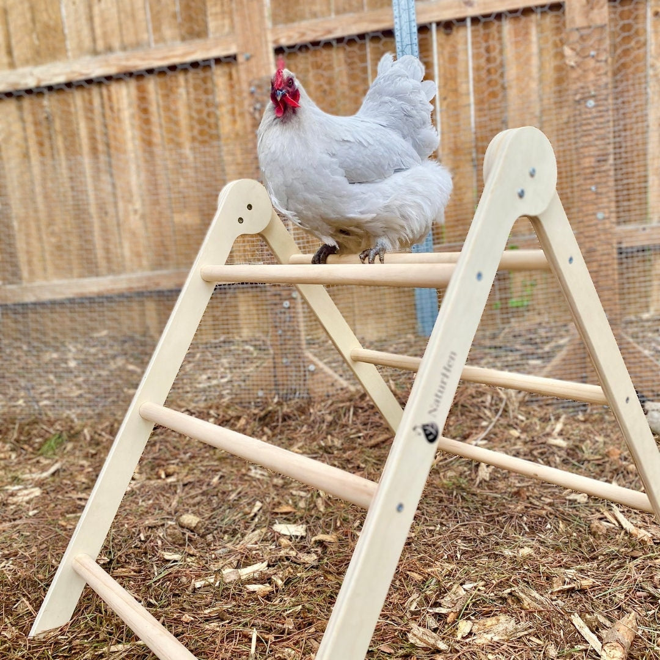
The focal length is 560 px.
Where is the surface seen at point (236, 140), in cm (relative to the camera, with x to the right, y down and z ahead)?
(-39, -79, 232)

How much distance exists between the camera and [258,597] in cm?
119

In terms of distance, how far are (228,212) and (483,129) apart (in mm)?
1335

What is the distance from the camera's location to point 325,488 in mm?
770

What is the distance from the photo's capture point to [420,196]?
127 centimetres

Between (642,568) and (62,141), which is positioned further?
(62,141)

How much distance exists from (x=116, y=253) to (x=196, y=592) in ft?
5.80

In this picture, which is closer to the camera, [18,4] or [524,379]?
[524,379]

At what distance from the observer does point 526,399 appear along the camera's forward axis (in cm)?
213

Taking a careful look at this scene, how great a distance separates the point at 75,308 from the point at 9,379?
42 cm

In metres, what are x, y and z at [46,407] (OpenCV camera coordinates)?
(-1.19, 0.33, 2.35)

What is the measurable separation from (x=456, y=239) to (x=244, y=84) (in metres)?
1.02

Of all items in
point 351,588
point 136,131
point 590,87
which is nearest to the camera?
point 351,588

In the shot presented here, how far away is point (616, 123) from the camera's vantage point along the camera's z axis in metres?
2.06

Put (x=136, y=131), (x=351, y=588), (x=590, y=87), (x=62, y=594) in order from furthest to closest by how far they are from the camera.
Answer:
(x=136, y=131) > (x=590, y=87) > (x=62, y=594) > (x=351, y=588)

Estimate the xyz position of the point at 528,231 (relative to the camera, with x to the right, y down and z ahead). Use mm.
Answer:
(816, -406, 2299)

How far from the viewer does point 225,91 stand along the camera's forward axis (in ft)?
7.52

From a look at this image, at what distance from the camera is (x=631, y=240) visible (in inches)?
82.3

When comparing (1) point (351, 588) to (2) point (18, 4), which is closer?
(1) point (351, 588)

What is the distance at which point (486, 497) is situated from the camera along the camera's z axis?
1.52 meters

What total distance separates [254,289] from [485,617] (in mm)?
1646

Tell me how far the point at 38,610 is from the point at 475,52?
2235mm

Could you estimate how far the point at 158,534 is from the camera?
1.45 meters
